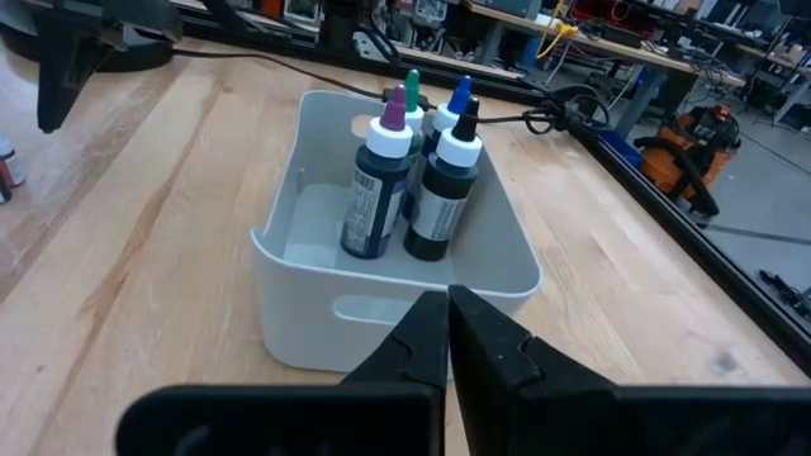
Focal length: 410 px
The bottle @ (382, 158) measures three centimetres across.
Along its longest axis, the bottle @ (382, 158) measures twelve centimetres.
